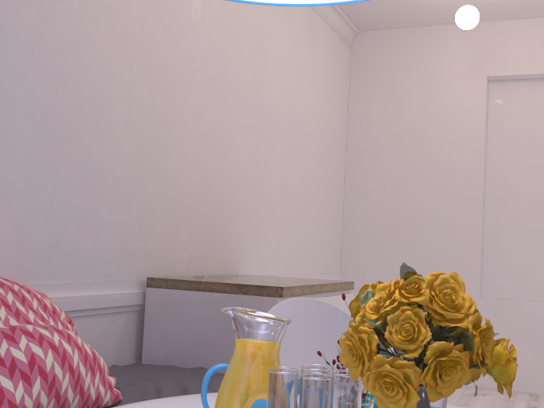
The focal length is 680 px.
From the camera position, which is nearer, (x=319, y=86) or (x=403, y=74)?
(x=319, y=86)

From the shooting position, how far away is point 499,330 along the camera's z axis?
5250 millimetres

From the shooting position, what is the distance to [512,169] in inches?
214

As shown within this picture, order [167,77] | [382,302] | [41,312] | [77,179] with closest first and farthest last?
[382,302]
[41,312]
[77,179]
[167,77]

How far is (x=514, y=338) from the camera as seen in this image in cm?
520

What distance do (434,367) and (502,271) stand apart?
4874mm

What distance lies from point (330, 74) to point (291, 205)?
131cm

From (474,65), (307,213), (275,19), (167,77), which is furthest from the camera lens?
(474,65)

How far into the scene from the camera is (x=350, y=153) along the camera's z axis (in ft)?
19.2

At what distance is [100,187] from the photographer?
9.15 feet

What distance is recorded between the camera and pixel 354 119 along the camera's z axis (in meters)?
5.86

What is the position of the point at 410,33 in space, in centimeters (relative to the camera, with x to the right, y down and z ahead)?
(117, -144, 573)

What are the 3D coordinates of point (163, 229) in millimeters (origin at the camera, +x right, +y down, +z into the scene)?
(-510, 122, 3229)

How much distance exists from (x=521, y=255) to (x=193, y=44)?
3280 millimetres

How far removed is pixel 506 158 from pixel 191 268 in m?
3.13

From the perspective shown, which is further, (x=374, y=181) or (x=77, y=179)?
(x=374, y=181)

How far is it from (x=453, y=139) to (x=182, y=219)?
2.93m

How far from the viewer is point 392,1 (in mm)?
5202

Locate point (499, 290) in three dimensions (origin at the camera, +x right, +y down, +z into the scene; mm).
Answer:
(1830, 693, 5403)

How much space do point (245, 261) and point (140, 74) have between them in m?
1.44

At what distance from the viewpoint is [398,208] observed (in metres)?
5.64

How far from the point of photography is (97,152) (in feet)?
9.08

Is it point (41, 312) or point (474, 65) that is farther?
point (474, 65)
